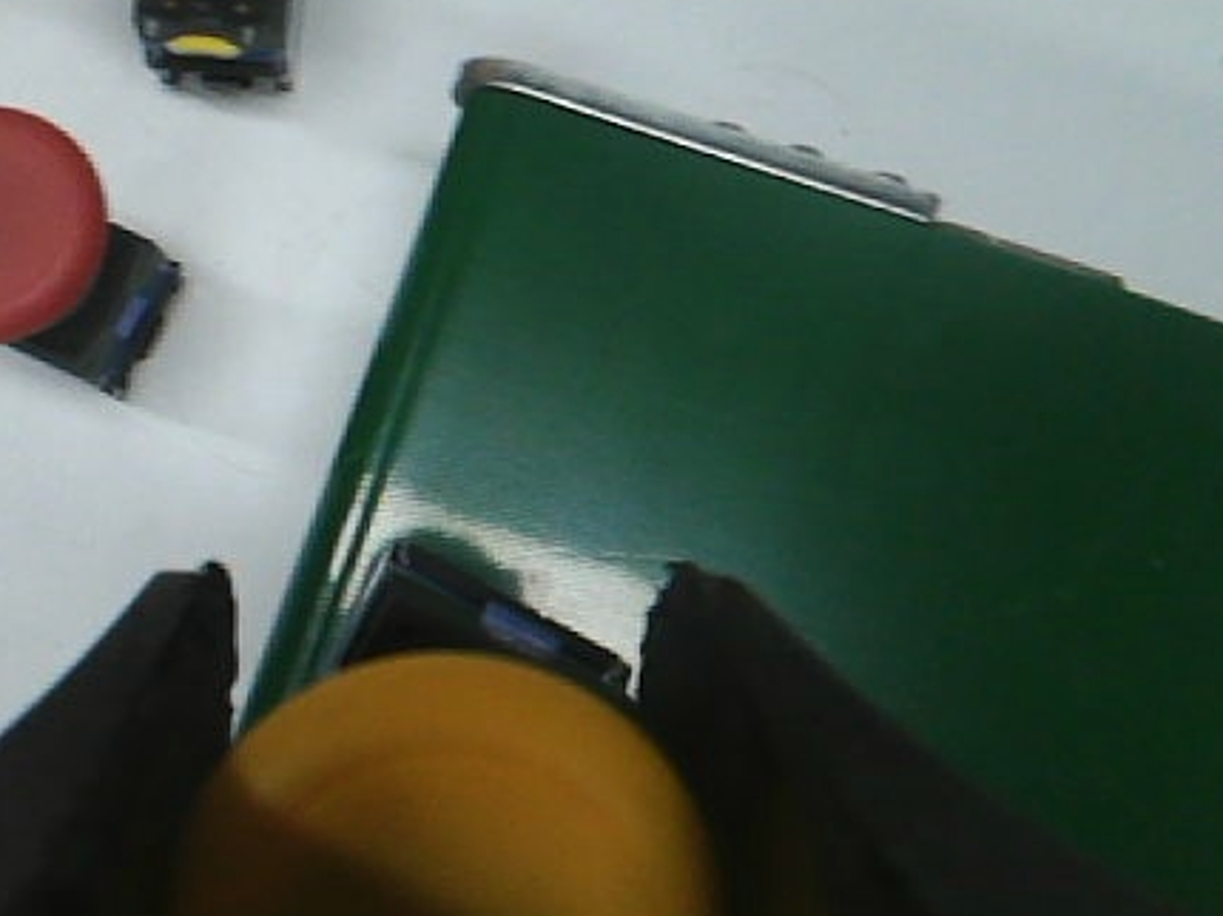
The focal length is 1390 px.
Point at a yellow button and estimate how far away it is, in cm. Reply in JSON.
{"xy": [442, 854], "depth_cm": 9.5}
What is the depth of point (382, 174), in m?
0.299
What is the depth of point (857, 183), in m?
0.227
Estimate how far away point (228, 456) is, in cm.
28.8
